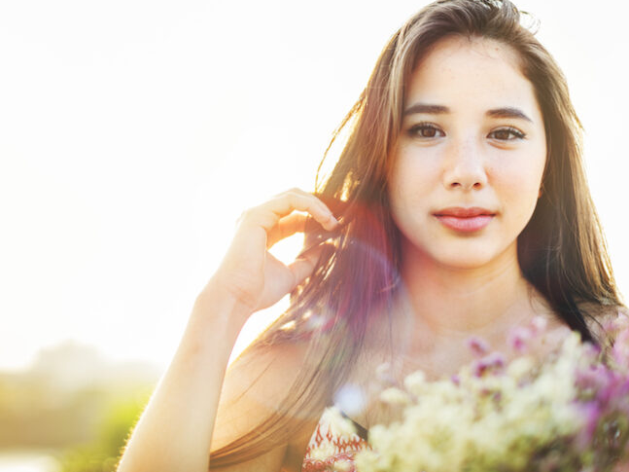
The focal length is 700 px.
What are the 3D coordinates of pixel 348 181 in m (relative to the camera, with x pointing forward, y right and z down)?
(2.75, 0.13, -0.21)

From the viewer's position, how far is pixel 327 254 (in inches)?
109

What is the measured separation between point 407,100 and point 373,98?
203mm

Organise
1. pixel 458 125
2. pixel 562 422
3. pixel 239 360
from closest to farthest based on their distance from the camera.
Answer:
pixel 562 422 < pixel 458 125 < pixel 239 360

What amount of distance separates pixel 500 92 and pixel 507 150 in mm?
216

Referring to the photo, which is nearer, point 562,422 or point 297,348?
point 562,422

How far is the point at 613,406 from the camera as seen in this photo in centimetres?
118

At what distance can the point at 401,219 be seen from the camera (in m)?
2.45

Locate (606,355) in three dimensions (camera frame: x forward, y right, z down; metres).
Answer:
(1.43, 0.59, 0.24)

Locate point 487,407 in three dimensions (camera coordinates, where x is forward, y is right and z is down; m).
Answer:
(1.21, 0.30, 0.29)

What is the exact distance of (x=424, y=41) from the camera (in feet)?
8.19

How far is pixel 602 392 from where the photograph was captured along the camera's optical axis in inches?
46.4

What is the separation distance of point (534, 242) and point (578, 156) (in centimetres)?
38

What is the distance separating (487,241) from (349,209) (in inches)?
25.8

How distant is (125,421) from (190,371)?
6506 millimetres

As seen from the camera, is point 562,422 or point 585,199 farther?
point 585,199

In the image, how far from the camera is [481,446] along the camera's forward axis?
1158 mm

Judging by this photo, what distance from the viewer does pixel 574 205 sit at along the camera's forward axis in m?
2.77

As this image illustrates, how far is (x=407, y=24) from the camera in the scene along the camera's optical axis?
260 cm

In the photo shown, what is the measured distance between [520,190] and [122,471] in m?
1.51

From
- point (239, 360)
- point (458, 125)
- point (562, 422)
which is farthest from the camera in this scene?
point (239, 360)

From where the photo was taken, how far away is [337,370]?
99.7 inches
